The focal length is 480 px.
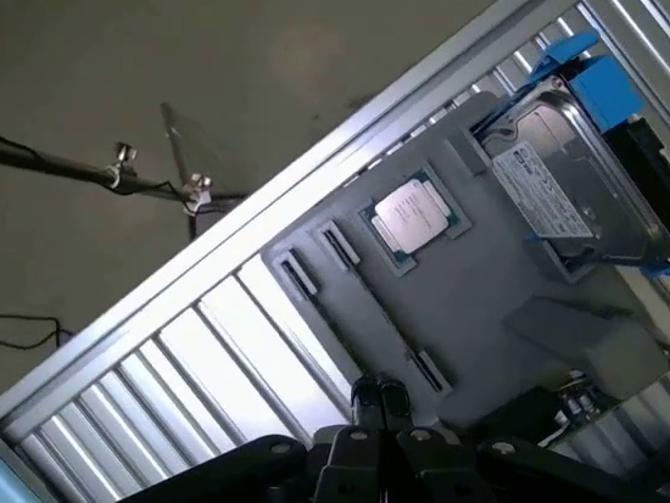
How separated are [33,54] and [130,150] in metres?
0.999

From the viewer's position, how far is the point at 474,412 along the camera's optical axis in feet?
1.124

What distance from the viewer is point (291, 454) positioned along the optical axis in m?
0.100

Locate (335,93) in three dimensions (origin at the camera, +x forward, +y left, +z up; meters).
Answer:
(1.234, -0.002, 0.407)

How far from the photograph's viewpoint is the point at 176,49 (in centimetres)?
124.7

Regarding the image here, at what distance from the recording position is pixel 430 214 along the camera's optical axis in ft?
1.088

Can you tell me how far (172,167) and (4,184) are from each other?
1.554 feet

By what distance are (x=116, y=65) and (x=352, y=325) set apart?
120.7cm

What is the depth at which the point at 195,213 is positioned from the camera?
0.847 m

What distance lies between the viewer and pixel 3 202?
1281 millimetres

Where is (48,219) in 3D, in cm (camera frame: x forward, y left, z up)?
(127.5, 76.7, 8.5)

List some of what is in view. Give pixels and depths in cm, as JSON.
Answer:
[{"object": "tray", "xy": [484, 305], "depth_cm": 34.4}, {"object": "square processor chip", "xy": [411, 216], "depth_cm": 33.2}]

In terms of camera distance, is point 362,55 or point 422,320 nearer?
point 422,320

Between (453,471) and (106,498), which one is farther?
(106,498)

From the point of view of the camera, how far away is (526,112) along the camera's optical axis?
23.1cm

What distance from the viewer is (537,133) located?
0.764ft

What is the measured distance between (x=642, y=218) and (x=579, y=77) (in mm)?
66

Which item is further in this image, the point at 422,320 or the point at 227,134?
the point at 227,134
